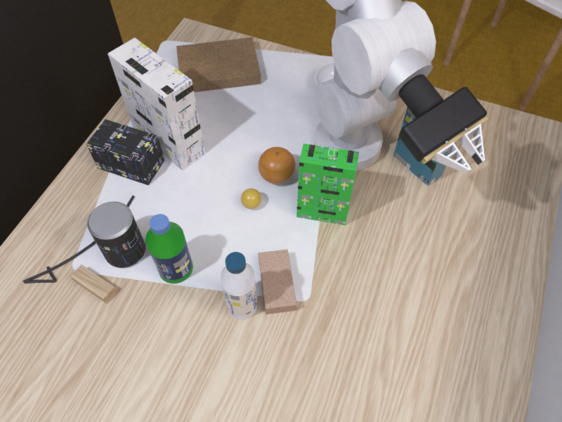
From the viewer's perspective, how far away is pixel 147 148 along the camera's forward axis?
0.99m

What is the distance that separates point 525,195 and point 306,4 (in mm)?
1848

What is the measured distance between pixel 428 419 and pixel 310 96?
2.299 ft

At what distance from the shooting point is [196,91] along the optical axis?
1.18 m

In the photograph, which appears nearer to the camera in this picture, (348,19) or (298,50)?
(348,19)

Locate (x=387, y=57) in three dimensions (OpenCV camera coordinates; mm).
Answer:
(150, -217, 744)

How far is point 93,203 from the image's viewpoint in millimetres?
1016

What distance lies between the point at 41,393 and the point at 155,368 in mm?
177

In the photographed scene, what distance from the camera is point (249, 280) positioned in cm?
79.2

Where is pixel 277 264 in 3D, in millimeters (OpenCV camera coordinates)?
(-6, 92, 917)

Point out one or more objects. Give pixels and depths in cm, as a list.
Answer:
- block (93, 283): 90.2 cm

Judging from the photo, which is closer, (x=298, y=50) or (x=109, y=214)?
(x=109, y=214)

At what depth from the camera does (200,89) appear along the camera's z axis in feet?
3.86

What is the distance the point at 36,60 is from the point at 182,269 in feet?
2.23

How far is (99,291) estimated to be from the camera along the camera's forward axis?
2.932 feet

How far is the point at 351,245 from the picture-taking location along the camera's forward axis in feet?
3.17

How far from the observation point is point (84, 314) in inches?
35.15

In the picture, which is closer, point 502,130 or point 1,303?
point 1,303
